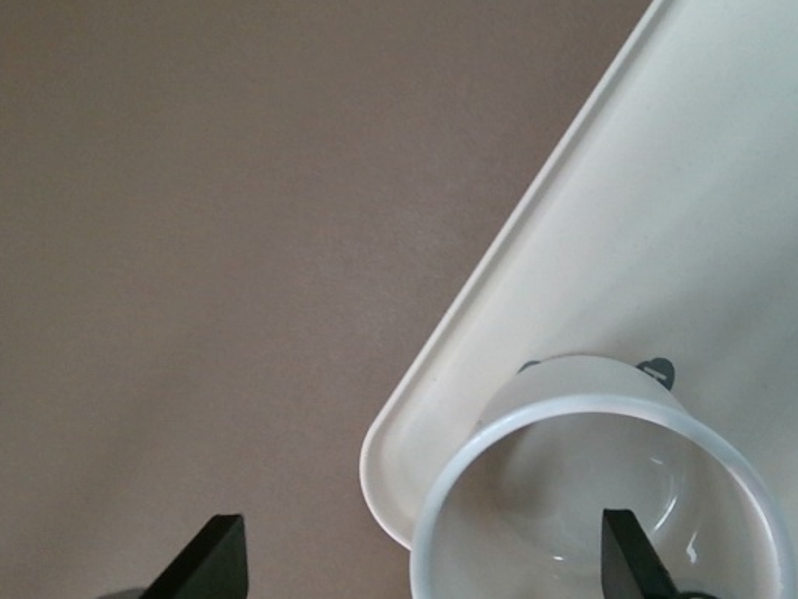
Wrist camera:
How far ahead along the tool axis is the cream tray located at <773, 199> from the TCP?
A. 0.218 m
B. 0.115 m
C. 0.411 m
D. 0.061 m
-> D. 0.061 m
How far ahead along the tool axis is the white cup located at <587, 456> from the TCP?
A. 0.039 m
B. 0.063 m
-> B. 0.063 m
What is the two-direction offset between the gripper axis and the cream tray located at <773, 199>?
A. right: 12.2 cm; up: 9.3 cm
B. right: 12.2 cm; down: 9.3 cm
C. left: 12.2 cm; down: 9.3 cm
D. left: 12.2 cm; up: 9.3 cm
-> A. right: 12.2 cm; up: 9.3 cm
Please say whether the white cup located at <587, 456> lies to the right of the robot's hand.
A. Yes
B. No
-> A. Yes
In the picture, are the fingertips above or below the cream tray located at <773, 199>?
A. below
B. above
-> A. below
